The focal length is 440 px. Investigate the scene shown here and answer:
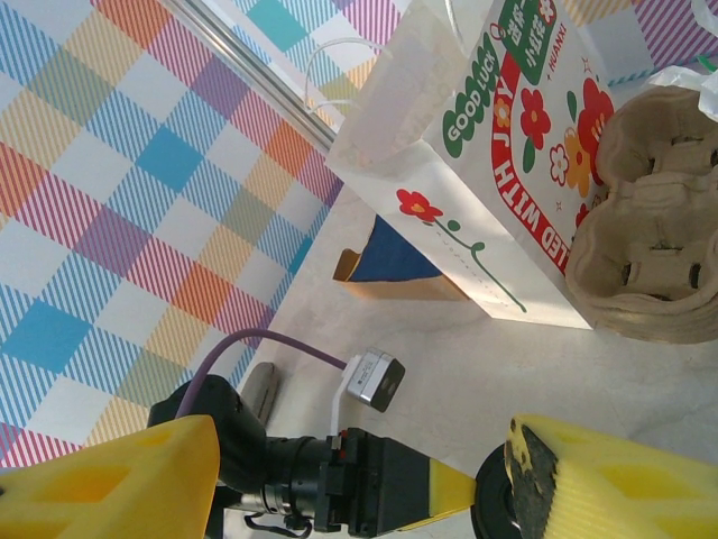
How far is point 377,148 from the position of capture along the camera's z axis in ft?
1.267

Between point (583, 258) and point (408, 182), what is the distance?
0.160m

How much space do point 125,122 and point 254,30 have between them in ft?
0.922

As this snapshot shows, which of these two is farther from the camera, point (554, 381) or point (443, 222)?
point (554, 381)

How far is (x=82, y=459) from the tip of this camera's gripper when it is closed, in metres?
0.051

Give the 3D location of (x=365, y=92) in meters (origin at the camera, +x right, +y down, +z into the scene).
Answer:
(0.010, -0.155, 0.381)

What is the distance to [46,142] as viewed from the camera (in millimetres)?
663

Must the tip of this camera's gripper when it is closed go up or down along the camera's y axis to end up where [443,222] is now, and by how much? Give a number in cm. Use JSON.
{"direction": "up", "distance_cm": 7.3}

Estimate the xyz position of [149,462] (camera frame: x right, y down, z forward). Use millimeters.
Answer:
(-33, 30, 70)

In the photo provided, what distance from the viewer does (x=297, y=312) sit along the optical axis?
788 mm

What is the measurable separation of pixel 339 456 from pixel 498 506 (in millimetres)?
107

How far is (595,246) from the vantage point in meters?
0.355

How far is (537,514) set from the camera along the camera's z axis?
7.8cm

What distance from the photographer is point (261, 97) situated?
2.920 feet

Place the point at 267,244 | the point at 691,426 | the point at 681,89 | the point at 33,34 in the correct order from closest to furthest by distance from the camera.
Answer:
the point at 691,426, the point at 681,89, the point at 33,34, the point at 267,244

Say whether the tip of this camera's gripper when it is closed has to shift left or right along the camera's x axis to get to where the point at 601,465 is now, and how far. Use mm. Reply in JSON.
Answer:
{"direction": "right", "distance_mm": 37}

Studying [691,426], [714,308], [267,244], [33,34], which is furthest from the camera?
[267,244]

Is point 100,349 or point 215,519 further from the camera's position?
point 100,349

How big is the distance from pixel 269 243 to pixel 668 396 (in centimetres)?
72.3

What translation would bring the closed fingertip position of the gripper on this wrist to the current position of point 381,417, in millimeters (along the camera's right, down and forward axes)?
(32, 140, 436)

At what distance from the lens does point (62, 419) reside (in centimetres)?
68.3

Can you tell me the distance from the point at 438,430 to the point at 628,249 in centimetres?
25.5

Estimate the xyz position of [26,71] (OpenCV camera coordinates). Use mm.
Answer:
(-483, -295, 645)

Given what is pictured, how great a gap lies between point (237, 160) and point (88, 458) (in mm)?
846

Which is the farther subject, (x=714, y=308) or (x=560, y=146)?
(x=560, y=146)

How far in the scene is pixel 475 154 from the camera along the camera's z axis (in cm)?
29.0

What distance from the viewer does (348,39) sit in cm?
69.7
